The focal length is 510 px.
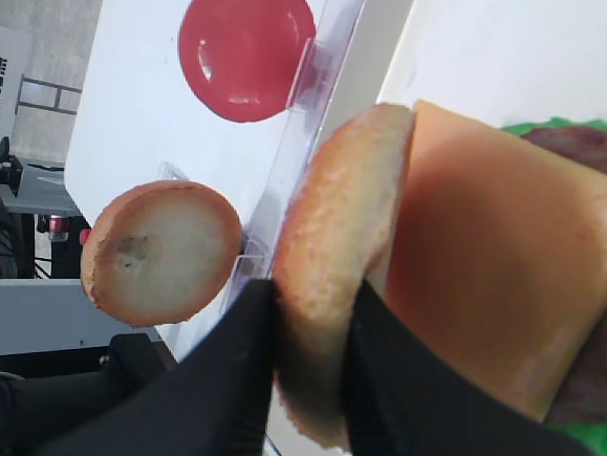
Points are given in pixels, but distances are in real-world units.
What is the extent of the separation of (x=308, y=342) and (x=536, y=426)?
0.048 meters

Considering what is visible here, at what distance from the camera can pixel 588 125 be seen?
155mm

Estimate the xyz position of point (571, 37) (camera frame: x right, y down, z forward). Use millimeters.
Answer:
(101, -72, 190)

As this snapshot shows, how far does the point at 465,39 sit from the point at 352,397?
18.2 cm

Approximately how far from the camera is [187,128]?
1.420ft

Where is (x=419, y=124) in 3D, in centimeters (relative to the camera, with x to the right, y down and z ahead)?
(4.2, -3.7, 18.1)

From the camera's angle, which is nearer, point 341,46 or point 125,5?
point 341,46

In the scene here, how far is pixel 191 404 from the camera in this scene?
0.228ft

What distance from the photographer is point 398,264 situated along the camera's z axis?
7.04 inches

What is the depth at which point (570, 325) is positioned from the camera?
13.5cm

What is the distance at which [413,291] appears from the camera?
0.173m

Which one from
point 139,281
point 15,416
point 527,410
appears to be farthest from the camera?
point 15,416

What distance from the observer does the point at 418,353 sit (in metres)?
0.085

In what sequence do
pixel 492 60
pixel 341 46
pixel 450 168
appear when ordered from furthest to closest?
1. pixel 341 46
2. pixel 492 60
3. pixel 450 168

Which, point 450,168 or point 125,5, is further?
point 125,5

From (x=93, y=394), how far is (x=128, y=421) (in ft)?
1.387

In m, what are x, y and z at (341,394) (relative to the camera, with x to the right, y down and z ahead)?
(0.008, 0.035, 0.109)

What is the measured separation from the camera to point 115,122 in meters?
0.560

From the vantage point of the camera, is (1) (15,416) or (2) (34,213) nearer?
(1) (15,416)

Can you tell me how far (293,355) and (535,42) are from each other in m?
0.167

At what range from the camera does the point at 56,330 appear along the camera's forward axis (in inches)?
39.94

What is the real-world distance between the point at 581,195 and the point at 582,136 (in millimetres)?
22
